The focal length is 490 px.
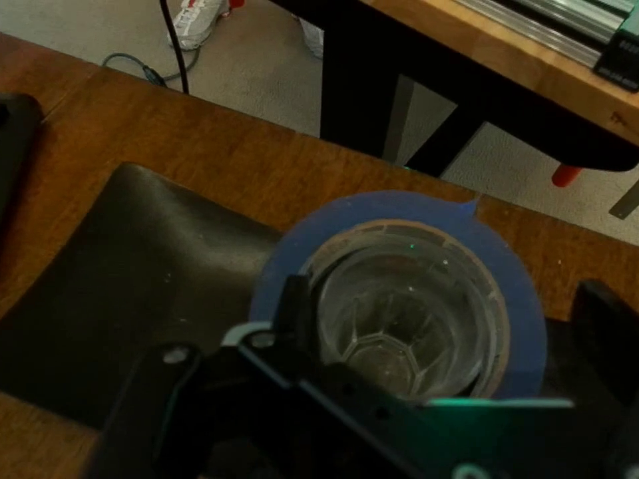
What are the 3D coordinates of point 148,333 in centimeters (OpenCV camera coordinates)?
(-6.7, 3.7, 19.7)

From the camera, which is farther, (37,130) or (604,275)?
(37,130)

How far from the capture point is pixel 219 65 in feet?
4.700

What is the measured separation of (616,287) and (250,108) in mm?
1219

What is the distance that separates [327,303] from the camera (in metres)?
0.176

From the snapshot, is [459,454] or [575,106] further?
[575,106]

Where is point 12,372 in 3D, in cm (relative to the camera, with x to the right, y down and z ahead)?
(-10.7, 4.6, 17.6)

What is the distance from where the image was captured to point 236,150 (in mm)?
272

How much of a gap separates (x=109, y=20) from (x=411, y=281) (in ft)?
5.341

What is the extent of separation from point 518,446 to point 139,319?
0.157 metres

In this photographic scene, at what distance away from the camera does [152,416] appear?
91 millimetres

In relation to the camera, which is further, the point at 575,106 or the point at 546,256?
the point at 575,106

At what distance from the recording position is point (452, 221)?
0.195 metres

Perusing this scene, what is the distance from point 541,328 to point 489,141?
3.935 ft

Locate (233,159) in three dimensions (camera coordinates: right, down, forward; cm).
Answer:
(-4.6, -4.4, 26.8)

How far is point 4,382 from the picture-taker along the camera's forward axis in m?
0.175

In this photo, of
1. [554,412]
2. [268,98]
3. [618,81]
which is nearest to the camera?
[554,412]

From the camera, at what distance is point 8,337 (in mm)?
182

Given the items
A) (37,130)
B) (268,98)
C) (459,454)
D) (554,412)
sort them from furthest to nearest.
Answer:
1. (268,98)
2. (37,130)
3. (554,412)
4. (459,454)

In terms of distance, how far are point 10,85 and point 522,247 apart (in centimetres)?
29.9

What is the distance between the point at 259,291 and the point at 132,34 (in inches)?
60.51

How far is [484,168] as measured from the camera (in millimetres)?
1225

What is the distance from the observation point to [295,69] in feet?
4.687
